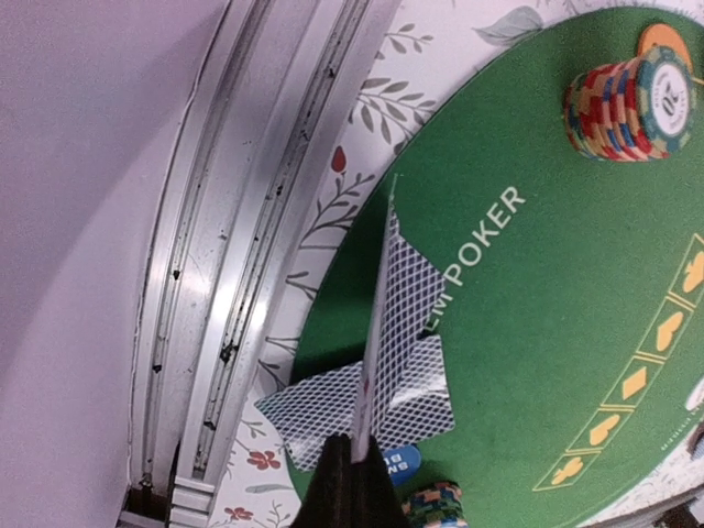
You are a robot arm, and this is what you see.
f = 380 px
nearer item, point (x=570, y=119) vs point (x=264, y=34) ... point (x=570, y=119)
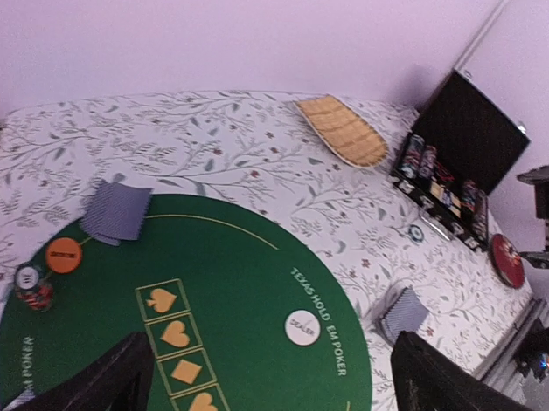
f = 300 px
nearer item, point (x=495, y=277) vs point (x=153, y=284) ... point (x=153, y=284)
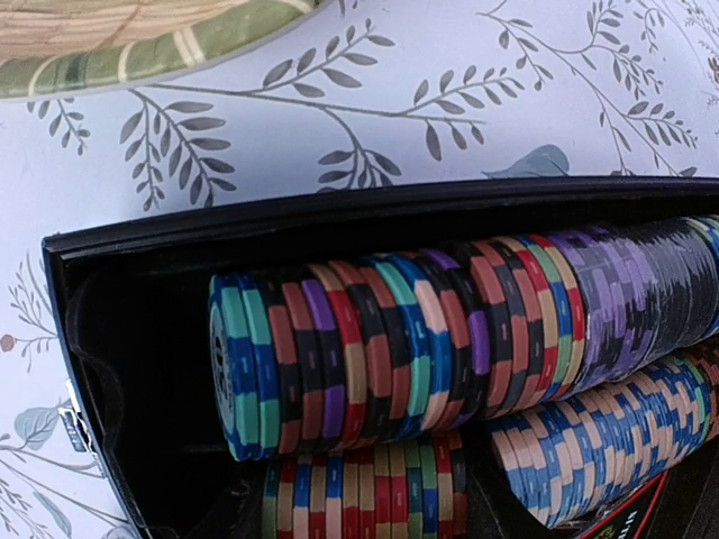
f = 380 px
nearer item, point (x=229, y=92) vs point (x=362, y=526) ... point (x=362, y=526)
